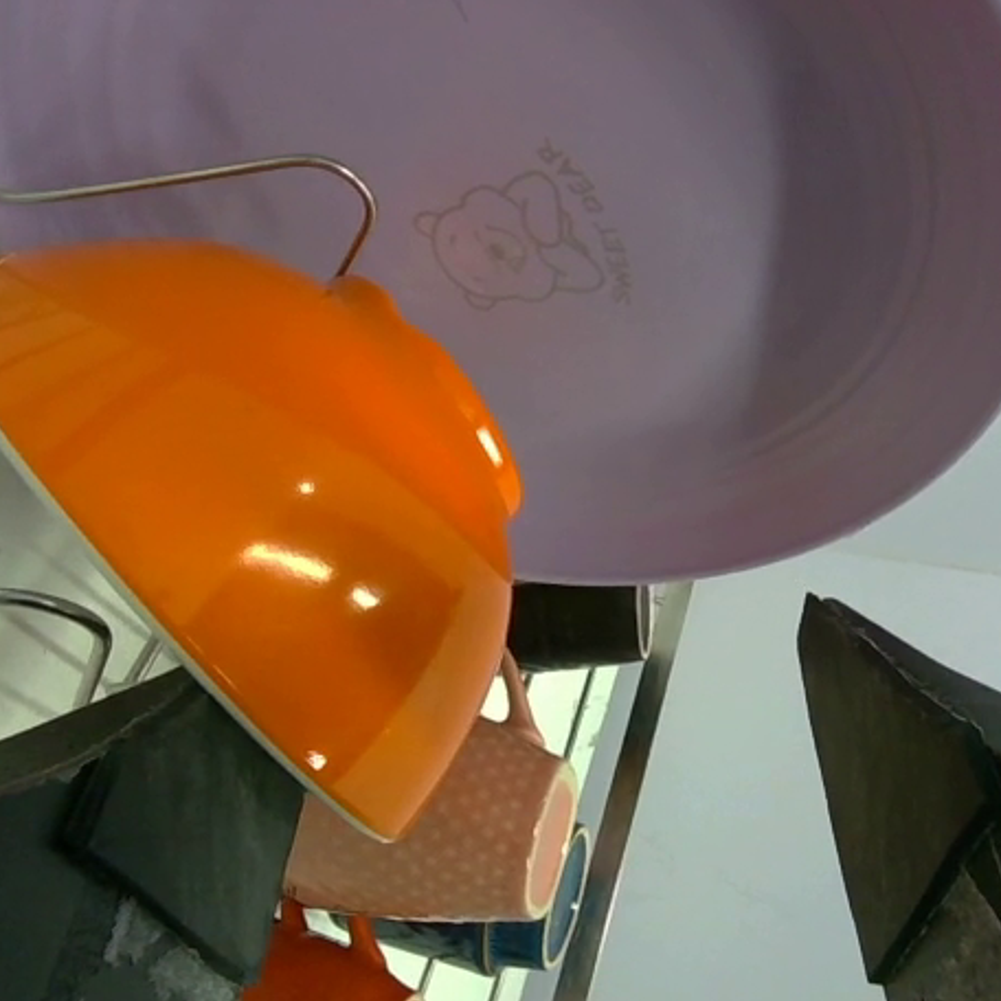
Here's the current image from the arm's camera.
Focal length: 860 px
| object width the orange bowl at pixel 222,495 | 9 centimetres |
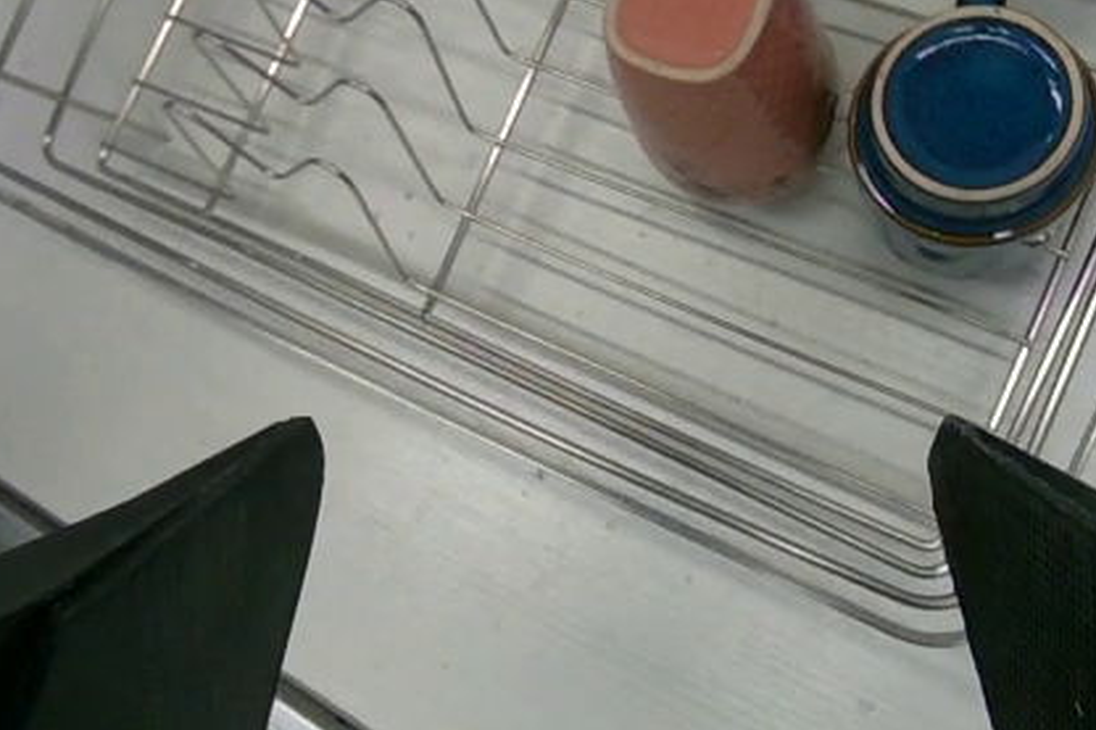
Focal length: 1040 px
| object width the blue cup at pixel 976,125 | 6 centimetres |
